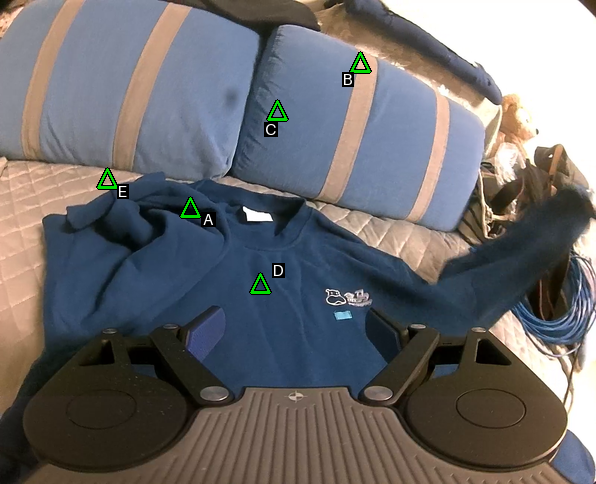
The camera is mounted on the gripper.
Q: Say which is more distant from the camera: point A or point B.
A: Point B
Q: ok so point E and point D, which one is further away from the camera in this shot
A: Point E
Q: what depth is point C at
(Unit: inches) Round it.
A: 16 in
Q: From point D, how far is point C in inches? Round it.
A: 11 in
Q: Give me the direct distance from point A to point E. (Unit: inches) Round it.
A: 8 in
